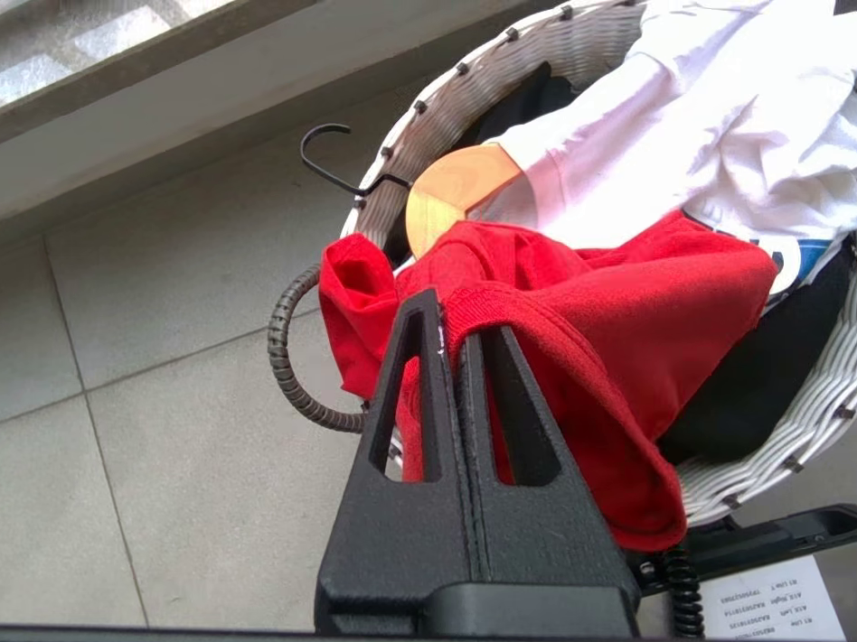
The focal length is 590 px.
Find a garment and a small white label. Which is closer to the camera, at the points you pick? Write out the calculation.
Garment: at (729, 418), depth ≈ 38.1 cm
Small white label: at (765, 603), depth ≈ 43.6 cm
Comparison: 38.1 < 43.6
Closer to the camera: garment
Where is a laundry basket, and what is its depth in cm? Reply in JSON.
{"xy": [576, 37], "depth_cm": 41.6}
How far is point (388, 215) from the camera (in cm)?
43.8
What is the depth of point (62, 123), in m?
0.608
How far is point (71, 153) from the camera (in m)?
0.678
